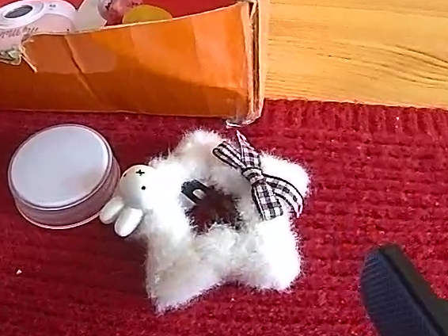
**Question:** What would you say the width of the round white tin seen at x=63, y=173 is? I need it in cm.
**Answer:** 3.8 cm

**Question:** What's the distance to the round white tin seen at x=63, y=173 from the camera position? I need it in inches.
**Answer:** 6.5 in

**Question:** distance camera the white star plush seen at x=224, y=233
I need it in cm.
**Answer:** 14.1 cm

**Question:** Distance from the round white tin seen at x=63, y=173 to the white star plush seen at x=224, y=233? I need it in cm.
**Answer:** 6.1 cm

